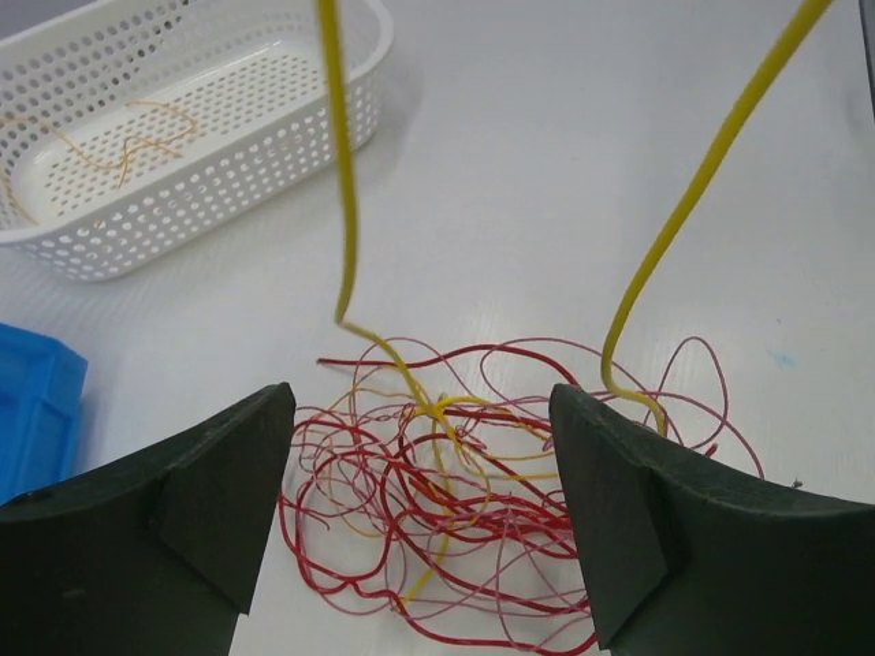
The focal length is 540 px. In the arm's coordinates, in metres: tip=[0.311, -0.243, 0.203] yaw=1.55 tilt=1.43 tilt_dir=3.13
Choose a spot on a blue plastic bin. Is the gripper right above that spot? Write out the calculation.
Blue plastic bin: at (41, 372)
Where the gripper would land: (462, 531)
Error right in the image: about -0.248 m
Error up in the image: about 0.085 m
Image right, in the arm's axes = (cos(yaw), sin(yaw)) = (cos(1.55), sin(1.55)) = (0.021, 1.000)
Image up, in the arm's axes = (-sin(yaw), cos(yaw)) = (-1.000, 0.021)
Move = error right * image right + error up * image up = -0.248 * (0.021, 1.000) + 0.085 * (-1.000, 0.021) = (-0.090, -0.246) m
Target = tip + move = (0.311, -0.243) + (-0.090, -0.246) = (0.221, -0.489) m
Length of the move = sqrt((-0.090)^2 + (-0.246)^2) = 0.262 m
Lined up (within 0.02 m)? 0.262 >= 0.02, so no
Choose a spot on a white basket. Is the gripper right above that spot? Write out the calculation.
White basket: at (260, 130)
Where the gripper would land: (462, 531)
Error right in the image: about -0.127 m
Error up in the image: about 0.250 m
Image right, in the arm's axes = (cos(yaw), sin(yaw)) = (cos(1.55), sin(1.55)) = (0.021, 1.000)
Image up, in the arm's axes = (-sin(yaw), cos(yaw)) = (-1.000, 0.021)
Move = error right * image right + error up * image up = -0.127 * (0.021, 1.000) + 0.250 * (-1.000, 0.021) = (-0.253, -0.122) m
Target = tip + move = (0.311, -0.243) + (-0.253, -0.122) = (0.058, -0.365) m
Length of the move = sqrt((-0.253)^2 + (-0.122)^2) = 0.281 m
Lined up (within 0.02 m)? 0.281 >= 0.02, so no
